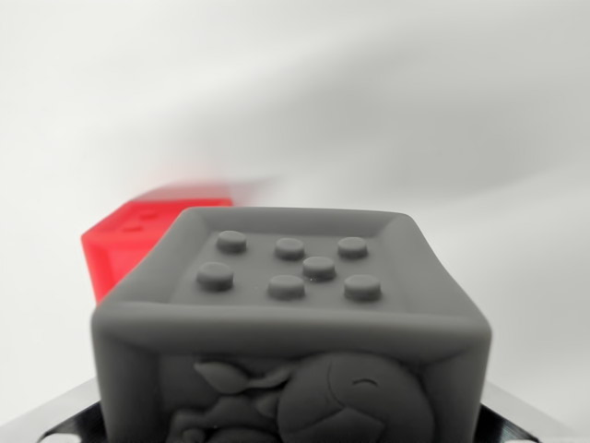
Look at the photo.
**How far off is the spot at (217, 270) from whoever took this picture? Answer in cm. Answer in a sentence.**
The spot at (217, 270) is at a depth of 7.7 centimetres.

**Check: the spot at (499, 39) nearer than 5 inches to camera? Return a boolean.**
False

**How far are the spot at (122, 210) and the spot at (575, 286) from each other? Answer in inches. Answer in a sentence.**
The 3D distance between the spot at (122, 210) and the spot at (575, 286) comes to 9.4 inches.

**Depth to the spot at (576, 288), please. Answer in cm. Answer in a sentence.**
In this image, the depth of the spot at (576, 288) is roughly 25.2 centimetres.

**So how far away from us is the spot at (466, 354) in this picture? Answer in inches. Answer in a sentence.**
The z-distance from the camera to the spot at (466, 354) is 2.8 inches.

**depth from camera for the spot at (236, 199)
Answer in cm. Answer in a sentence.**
The spot at (236, 199) sits 23.9 centimetres from the camera.

